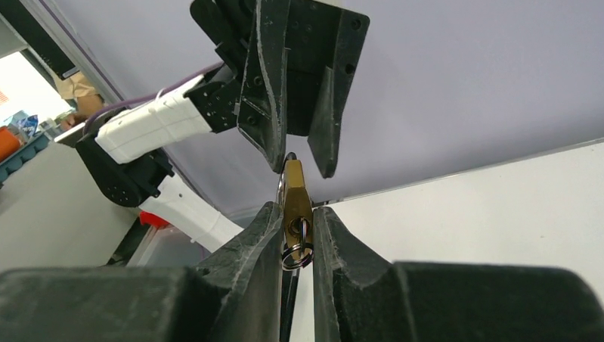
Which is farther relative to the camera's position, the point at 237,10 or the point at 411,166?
the point at 411,166

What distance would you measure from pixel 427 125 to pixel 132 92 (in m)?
0.66

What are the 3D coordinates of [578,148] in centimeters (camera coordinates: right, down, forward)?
(55.0, -4.4, 63.4)

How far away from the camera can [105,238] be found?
2.44m

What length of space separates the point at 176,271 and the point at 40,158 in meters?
2.75

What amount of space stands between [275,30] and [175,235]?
35.97 inches

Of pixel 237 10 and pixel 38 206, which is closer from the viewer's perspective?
pixel 237 10

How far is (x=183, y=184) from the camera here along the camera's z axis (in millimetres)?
546

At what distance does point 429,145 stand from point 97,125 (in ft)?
2.09

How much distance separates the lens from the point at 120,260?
2390mm

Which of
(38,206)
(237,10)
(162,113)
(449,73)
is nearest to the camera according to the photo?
(237,10)

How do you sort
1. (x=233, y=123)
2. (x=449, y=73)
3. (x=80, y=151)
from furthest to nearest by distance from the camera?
(x=449, y=73), (x=80, y=151), (x=233, y=123)

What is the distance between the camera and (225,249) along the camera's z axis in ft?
0.29

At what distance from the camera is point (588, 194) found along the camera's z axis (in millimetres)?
558

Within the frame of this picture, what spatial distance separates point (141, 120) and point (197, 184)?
531mm

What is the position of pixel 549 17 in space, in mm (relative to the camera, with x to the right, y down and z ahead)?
(421, -261, 542)

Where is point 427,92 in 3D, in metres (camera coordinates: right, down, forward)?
(0.254, -0.159, 0.654)

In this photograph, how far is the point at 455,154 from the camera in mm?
737

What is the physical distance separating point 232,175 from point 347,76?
0.69m

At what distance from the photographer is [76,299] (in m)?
0.03

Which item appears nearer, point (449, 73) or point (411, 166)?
point (449, 73)

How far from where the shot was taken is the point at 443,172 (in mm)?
773

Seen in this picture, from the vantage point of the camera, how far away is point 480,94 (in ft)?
2.11
